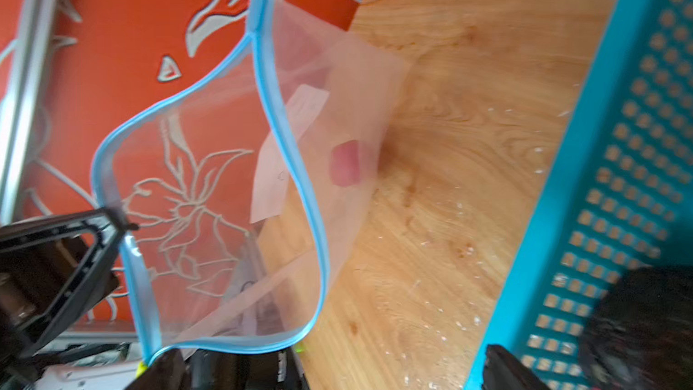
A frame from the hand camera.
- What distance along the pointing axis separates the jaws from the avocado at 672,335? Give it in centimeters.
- 2.9 cm
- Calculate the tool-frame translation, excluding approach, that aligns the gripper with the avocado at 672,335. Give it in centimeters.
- 14.9 cm to the right; 2.7 cm down
